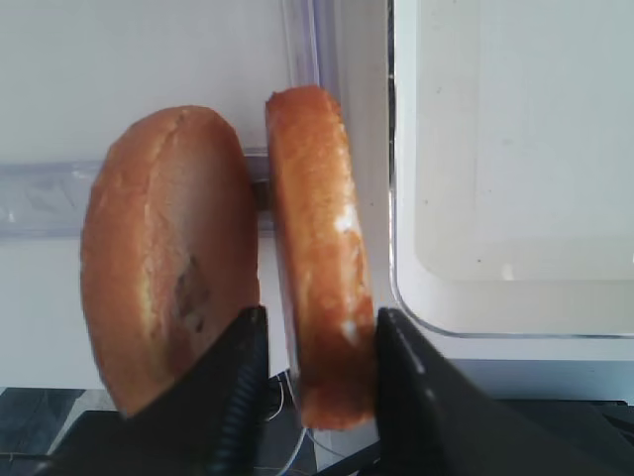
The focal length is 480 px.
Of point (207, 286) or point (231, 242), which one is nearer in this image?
point (207, 286)

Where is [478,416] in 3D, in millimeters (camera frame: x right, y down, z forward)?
(24, 30, 73)

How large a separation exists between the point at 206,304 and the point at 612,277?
0.164 m

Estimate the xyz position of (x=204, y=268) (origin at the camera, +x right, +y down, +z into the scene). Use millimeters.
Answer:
(-31, 14, 134)

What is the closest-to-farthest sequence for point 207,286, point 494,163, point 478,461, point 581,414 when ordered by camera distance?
1. point 478,461
2. point 207,286
3. point 494,163
4. point 581,414

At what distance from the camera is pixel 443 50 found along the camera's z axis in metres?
0.166

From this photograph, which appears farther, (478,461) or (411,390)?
(411,390)

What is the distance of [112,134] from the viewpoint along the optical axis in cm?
19.4

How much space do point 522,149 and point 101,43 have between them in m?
0.159

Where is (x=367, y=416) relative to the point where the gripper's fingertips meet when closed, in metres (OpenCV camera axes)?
(0.009, 0.015, -0.016)

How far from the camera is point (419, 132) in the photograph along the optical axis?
0.590 feet

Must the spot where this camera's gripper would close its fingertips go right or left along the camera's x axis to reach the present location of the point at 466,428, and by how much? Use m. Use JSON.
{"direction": "right", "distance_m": 0.020}

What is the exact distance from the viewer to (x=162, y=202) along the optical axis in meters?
0.115

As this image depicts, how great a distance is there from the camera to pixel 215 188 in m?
0.147

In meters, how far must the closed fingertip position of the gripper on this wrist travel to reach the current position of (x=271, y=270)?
0.096

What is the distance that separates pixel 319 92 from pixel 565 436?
449mm

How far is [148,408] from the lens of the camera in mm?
75

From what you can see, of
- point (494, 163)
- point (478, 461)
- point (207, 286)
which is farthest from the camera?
point (494, 163)

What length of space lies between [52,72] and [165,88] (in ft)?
0.144

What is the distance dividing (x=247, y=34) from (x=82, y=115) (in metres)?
0.075

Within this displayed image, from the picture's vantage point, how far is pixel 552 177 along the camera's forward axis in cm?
18.3

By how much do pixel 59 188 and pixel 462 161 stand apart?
0.544 ft

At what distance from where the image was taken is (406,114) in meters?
0.172

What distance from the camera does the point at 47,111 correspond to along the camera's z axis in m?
0.193

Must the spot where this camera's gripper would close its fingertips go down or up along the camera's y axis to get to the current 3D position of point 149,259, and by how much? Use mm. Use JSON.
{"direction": "up", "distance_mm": 18}

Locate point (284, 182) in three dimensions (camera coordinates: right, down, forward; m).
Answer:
(-0.008, -0.007, 0.108)

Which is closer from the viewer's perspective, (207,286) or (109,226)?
(109,226)
